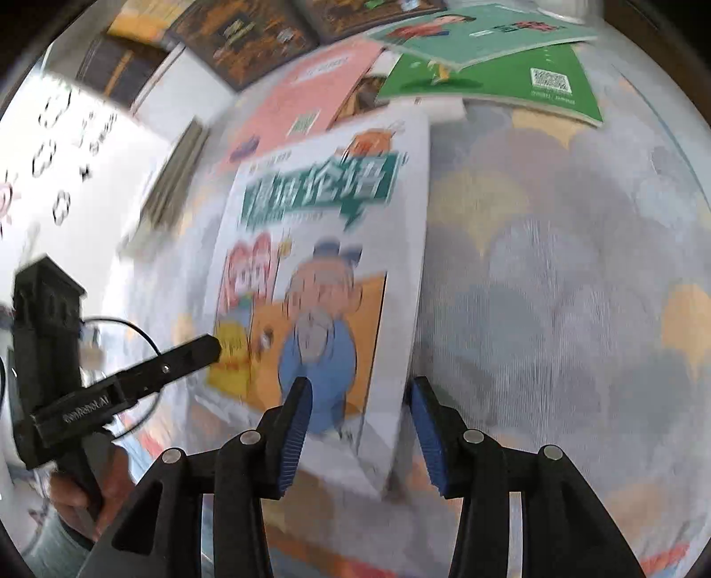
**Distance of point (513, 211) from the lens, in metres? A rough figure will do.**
About 0.12 metres.

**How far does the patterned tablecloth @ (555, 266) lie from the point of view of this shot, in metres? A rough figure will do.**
Maybe 0.11 metres.

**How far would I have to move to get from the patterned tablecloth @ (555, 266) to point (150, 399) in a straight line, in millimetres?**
Straight line: 405 millimetres.

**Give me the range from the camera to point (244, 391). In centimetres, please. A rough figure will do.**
18 centimetres.

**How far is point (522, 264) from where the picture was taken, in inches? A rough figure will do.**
Roughly 4 inches from the viewpoint.

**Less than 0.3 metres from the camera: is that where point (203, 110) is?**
no

